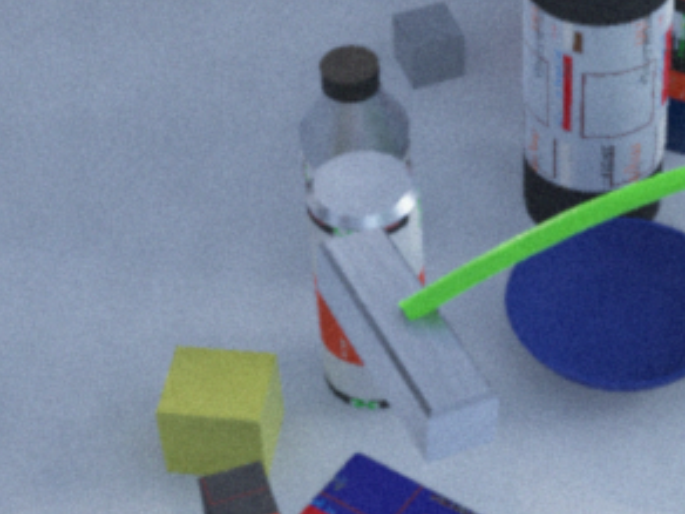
### From where the camera stands, is the point at (x=238, y=83) or the point at (x=317, y=357) closer? Tell me briefly.
Closer: the point at (x=317, y=357)

### Quick one: depth of the bowl near (x=622, y=306) (m)? Tell me briefly.
Around 1.042 m.

### Report the depth value at the point at (x=432, y=512). [m] Tell me briefly.
About 0.959 m from the camera.

